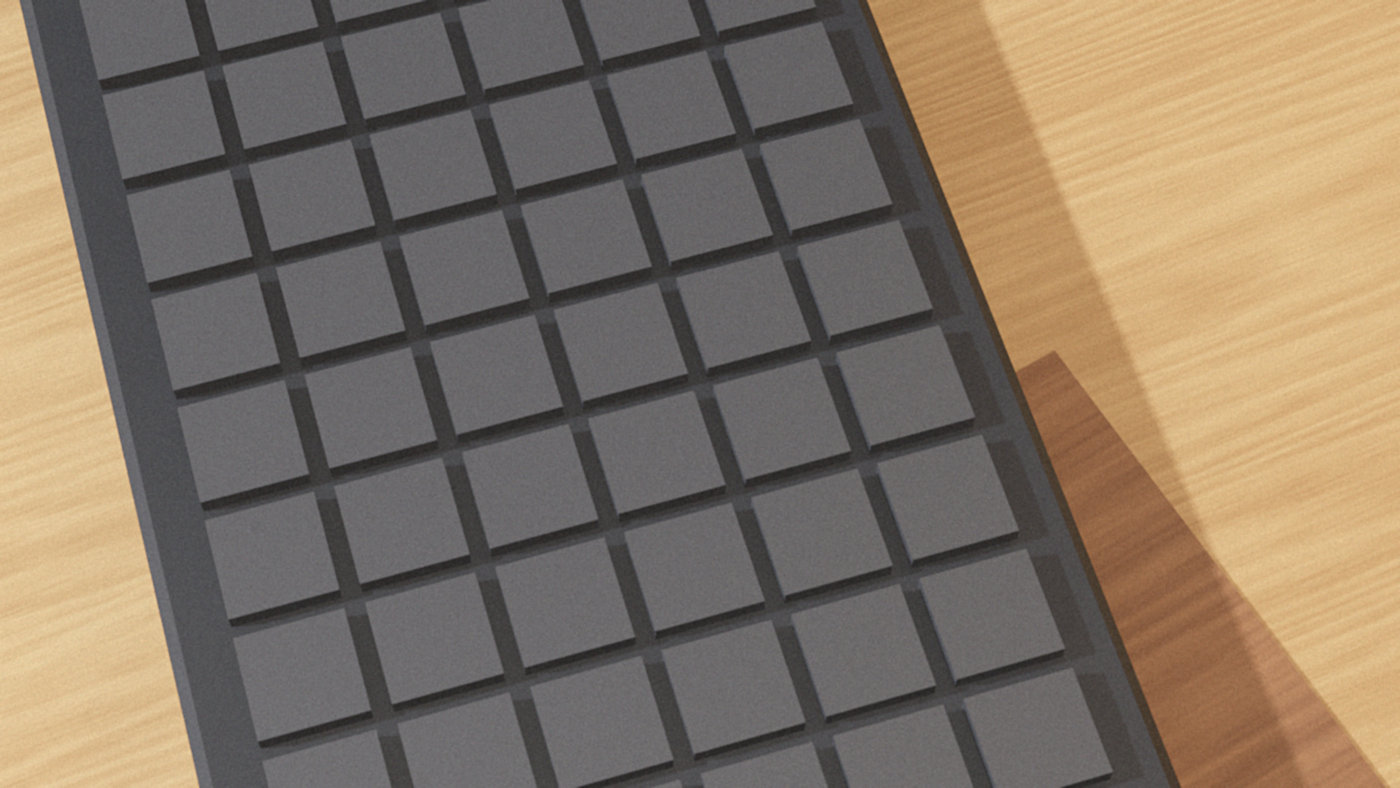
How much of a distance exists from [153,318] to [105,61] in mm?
46

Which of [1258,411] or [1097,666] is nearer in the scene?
[1097,666]

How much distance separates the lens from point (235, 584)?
0.401m

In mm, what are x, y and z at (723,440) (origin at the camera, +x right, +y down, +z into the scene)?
(3, 7, 415)

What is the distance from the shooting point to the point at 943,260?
1.407ft

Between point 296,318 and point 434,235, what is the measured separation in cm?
2.4

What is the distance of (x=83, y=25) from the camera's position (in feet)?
1.474

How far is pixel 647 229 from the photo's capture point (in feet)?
1.416

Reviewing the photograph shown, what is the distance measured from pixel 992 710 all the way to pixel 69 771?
0.132m

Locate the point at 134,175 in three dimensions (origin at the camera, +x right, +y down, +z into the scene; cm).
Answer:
(-8.6, -3.3, 43.3)

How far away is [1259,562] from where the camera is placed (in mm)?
421

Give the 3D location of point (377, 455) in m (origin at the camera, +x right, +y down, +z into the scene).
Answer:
(-0.047, 0.009, 0.410)

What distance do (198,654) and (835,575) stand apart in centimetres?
9.0

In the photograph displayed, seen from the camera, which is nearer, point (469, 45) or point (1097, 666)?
point (1097, 666)

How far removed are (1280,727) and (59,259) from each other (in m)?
0.201

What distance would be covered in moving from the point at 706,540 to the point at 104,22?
0.428 feet

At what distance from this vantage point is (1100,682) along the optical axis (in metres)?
0.397

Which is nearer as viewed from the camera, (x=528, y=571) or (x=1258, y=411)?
(x=528, y=571)

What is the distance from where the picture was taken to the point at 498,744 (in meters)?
0.390

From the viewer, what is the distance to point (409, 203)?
0.430 meters

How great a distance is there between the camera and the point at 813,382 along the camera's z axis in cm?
41.6
